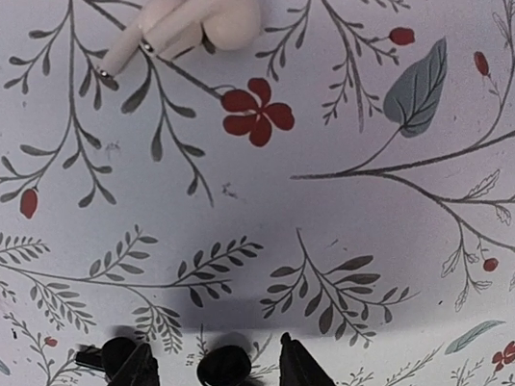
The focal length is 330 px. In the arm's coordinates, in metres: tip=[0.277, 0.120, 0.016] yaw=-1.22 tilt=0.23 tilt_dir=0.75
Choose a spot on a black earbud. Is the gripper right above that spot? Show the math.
Black earbud: at (224, 369)
Spot straight below the gripper: (221, 334)
Gap right in the image ≈ 0.002 m
Gap up in the image ≈ -0.010 m
Image right, in the arm's axes = (cos(yaw), sin(yaw)) = (cos(-1.22), sin(-1.22)) = (0.344, -0.939)
Image up, in the arm's axes = (-sin(yaw), cos(yaw)) = (0.939, 0.344)
Move = gap right · image right + gap up · image up = 0.002 · (0.344, -0.939) + (-0.010) · (0.939, 0.344) = (-0.009, -0.005) m
Target = tip + move = (0.277, 0.120) + (-0.009, -0.005) = (0.268, 0.115) m
Length of the move = √((-0.009)² + (-0.005)²) = 0.010 m
Lined up (within 0.02 m)? 0.010 < 0.02, so yes
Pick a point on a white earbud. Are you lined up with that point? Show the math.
White earbud: at (168, 26)
Spot straight below the gripper: (221, 334)
Gap right in the image ≈ -0.008 m
Gap up in the image ≈ 0.091 m
Image right, in the arm's axes = (cos(yaw), sin(yaw)) = (cos(-1.22), sin(-1.22)) = (0.344, -0.939)
Image up, in the arm's axes = (-sin(yaw), cos(yaw)) = (0.939, 0.344)
Move = gap right · image right + gap up · image up = -0.008 · (0.344, -0.939) + 0.091 · (0.939, 0.344) = (0.083, 0.039) m
Target = tip + move = (0.277, 0.120) + (0.083, 0.039) = (0.360, 0.159) m
Length of the move = √(0.083² + 0.039²) = 0.092 m
Lined up (within 0.02 m)? 0.092 ≥ 0.02, so no
